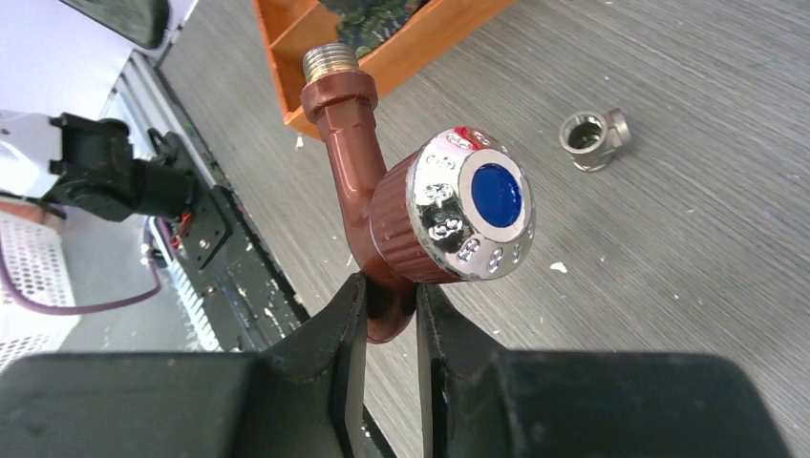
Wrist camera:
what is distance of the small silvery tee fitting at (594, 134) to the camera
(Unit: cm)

approximately 24.3 cm

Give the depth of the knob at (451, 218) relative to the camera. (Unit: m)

approximately 0.091 m

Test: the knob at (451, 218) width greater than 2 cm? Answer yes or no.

yes

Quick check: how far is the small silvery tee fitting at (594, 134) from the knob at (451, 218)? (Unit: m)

approximately 0.193 m

